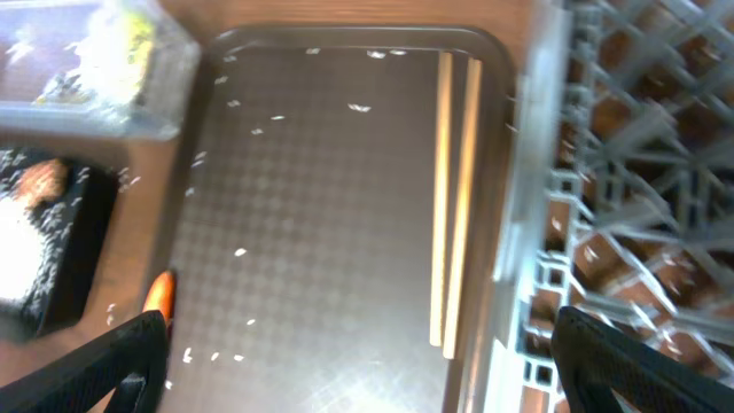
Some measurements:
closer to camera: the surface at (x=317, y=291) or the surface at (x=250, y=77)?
surface at (x=317, y=291)

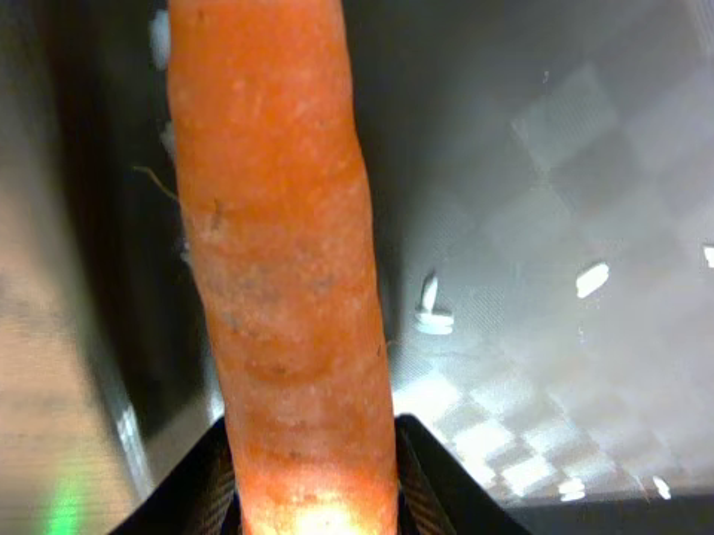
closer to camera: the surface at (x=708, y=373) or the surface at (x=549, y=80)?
surface at (x=549, y=80)

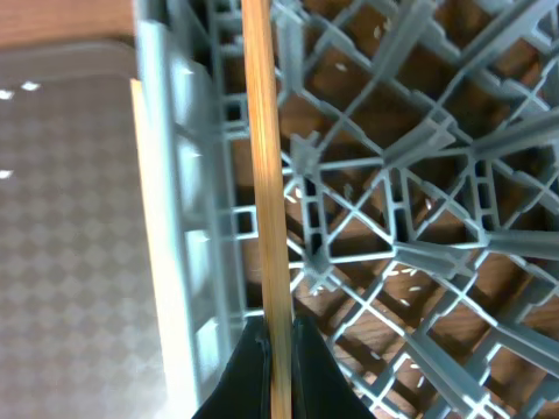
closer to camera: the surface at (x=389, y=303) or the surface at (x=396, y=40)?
surface at (x=396, y=40)

